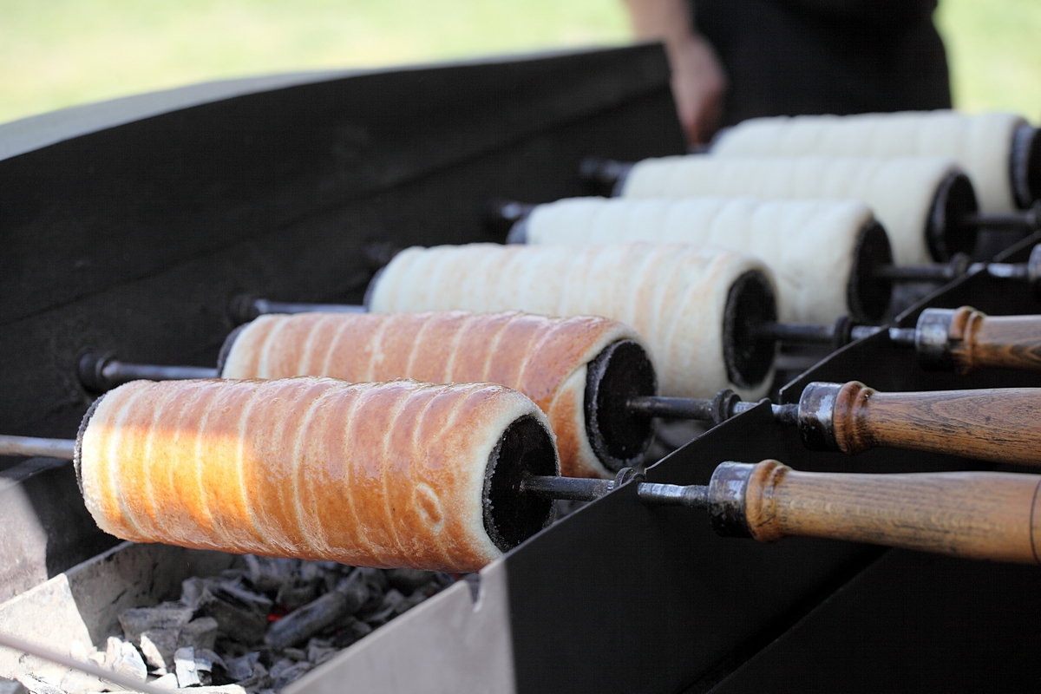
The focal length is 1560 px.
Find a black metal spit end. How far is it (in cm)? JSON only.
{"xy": [125, 372], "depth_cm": 94.8}
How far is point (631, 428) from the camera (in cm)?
87.4
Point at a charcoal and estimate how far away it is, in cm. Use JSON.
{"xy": [318, 614], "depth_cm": 88.5}
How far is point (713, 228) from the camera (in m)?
1.106
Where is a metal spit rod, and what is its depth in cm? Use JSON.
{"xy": [605, 486], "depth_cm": 73.6}
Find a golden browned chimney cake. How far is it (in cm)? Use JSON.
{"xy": [317, 469], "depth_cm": 75.9}
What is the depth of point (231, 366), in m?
0.926
